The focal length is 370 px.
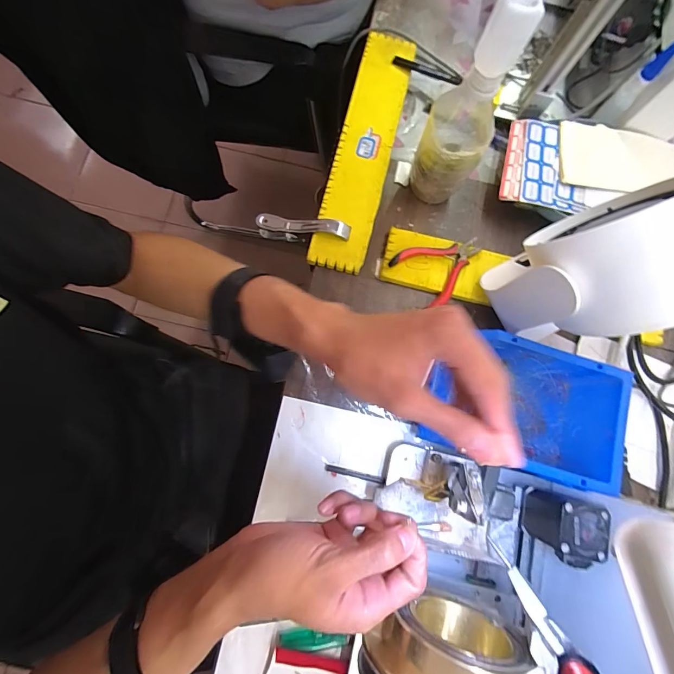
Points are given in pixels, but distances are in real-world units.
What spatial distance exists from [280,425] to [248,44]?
55.4 cm

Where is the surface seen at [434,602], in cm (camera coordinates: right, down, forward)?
(7.3, 19.8, 27.4)

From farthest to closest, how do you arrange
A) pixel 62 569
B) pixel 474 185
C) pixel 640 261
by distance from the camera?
pixel 474 185
pixel 62 569
pixel 640 261

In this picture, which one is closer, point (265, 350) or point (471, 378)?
point (471, 378)

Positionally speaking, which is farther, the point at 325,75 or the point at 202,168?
the point at 202,168

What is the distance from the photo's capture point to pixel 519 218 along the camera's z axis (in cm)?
47.3

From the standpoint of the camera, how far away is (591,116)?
467 millimetres

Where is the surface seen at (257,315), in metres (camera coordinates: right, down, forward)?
(-0.058, -0.016, 0.269)

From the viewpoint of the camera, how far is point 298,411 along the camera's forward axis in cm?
40.1

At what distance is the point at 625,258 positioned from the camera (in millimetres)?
270

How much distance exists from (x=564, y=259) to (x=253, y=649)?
1.491 feet

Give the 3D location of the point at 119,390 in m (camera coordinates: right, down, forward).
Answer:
(-0.271, 0.067, 0.456)

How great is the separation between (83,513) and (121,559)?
0.07 meters

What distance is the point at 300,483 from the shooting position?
0.39 metres

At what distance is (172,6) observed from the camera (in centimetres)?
56.1

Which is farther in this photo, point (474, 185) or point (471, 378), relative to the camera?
point (474, 185)

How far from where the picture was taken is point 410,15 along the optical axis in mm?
533

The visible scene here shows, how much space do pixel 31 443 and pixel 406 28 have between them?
717mm

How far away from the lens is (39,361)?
0.42 meters

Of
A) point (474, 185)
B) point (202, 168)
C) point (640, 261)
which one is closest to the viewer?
point (640, 261)

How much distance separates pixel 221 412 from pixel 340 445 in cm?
19.2

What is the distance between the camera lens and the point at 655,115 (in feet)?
1.40

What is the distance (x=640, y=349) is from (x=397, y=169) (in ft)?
1.20
